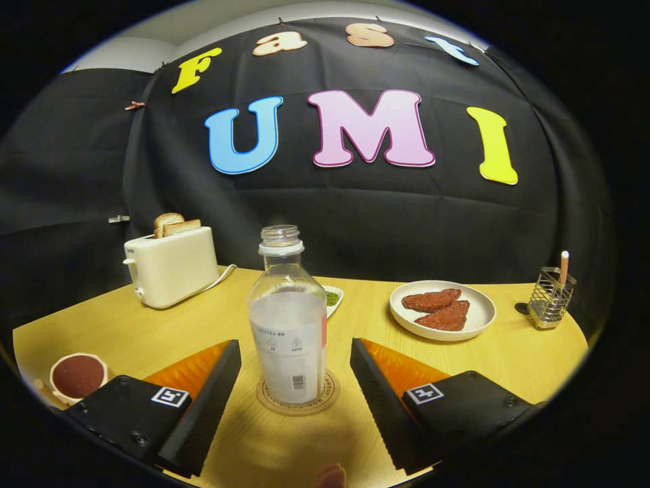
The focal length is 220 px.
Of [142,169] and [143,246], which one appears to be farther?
[142,169]

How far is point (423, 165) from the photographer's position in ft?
1.728

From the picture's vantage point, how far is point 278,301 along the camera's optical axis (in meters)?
0.125

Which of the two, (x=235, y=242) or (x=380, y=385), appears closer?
(x=380, y=385)

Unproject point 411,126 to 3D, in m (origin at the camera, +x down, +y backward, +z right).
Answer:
(-0.375, -0.505, 0.252)

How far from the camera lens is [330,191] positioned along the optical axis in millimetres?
606

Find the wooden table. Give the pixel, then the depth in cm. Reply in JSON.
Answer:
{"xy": [150, 339], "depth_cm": 25.3}

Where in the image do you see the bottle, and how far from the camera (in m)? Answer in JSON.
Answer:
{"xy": [288, 318], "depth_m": 0.124}

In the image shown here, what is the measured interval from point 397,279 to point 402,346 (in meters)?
0.395

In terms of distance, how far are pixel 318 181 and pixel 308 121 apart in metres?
0.221

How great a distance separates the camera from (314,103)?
548mm

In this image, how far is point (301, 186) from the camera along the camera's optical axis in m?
0.622

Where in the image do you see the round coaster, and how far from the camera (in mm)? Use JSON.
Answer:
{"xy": [298, 409], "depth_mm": 145}

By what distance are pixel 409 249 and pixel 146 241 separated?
2.125 ft

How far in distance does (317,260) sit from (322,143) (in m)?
0.396

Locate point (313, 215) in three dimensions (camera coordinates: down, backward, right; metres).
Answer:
(-0.093, -0.634, -0.033)

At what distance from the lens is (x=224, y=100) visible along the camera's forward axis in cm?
60.8

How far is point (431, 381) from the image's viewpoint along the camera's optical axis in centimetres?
7.8

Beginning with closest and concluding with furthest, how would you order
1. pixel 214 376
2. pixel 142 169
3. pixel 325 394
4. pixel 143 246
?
pixel 214 376 → pixel 325 394 → pixel 143 246 → pixel 142 169

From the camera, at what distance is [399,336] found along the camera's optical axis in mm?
258
